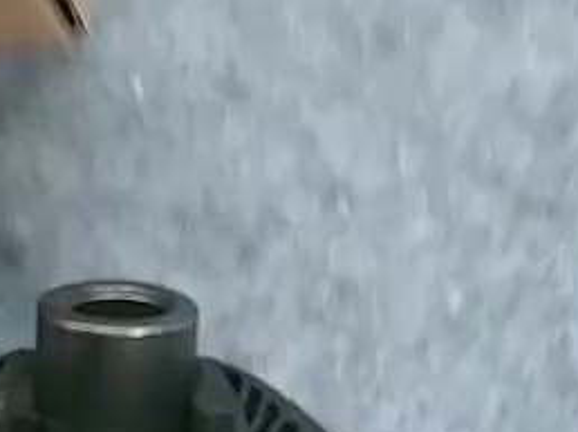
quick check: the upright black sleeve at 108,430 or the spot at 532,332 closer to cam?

upright black sleeve at 108,430

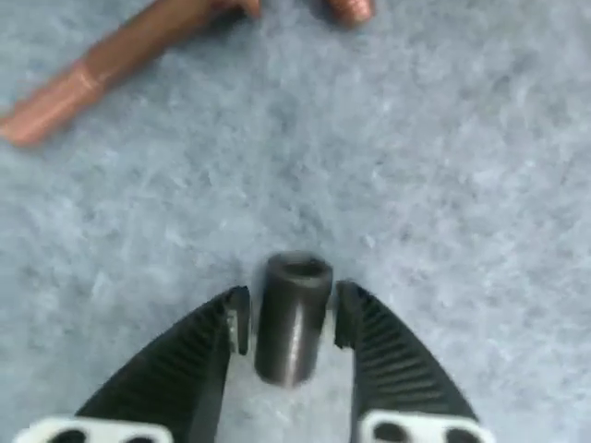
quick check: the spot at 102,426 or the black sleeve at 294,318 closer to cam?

spot at 102,426

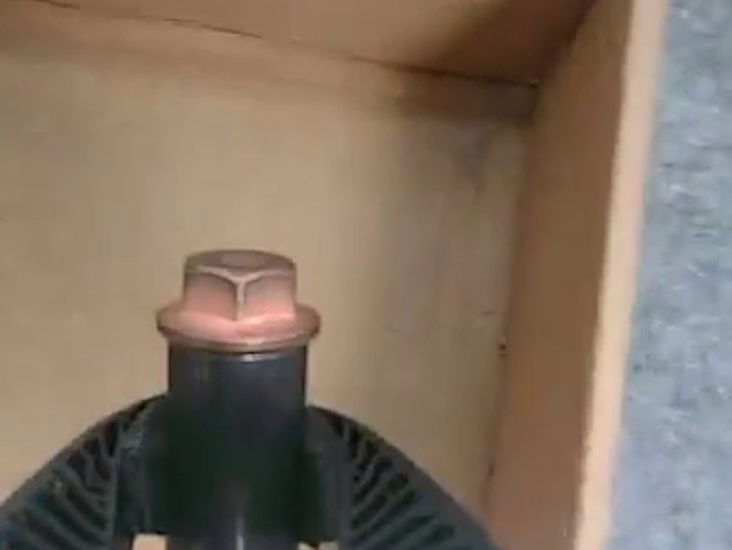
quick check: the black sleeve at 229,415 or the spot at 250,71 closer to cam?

black sleeve at 229,415

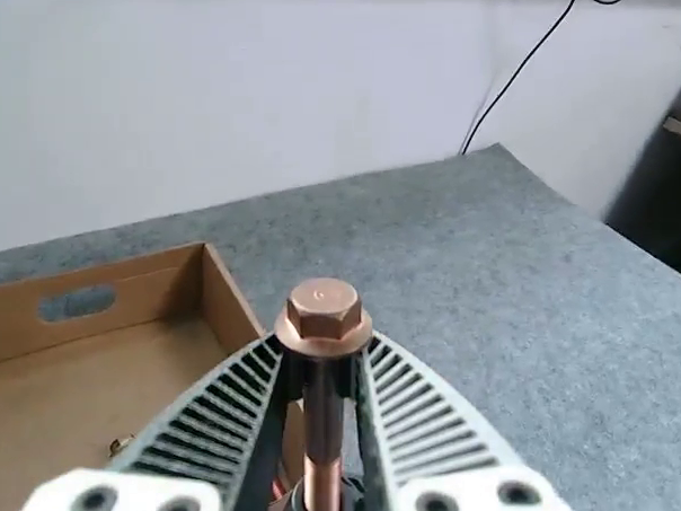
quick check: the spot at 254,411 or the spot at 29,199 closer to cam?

spot at 254,411

